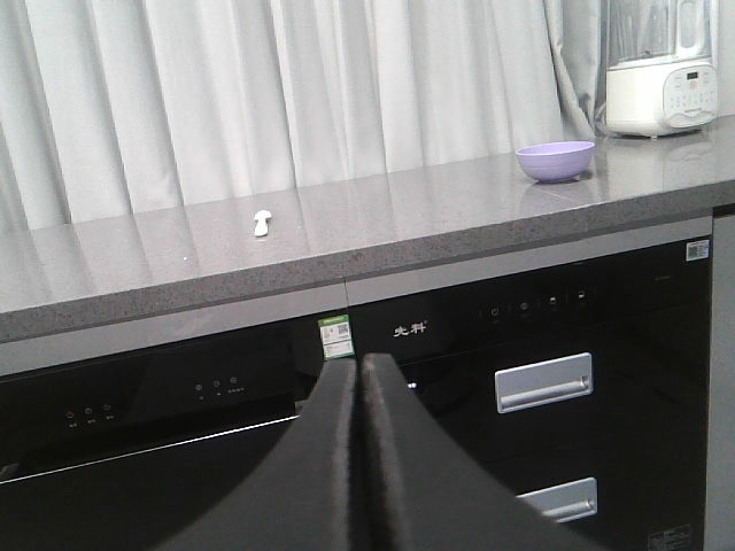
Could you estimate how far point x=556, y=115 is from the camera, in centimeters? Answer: 145.7 centimeters.
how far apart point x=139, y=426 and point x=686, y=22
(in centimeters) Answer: I get 138.5 centimeters.
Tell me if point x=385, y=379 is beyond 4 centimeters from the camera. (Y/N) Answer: Y.
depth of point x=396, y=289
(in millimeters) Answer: 836 millimeters, roughly.
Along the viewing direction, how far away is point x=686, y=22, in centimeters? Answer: Around 129.2 centimeters.
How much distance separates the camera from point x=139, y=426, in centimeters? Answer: Around 82.1 centimeters.
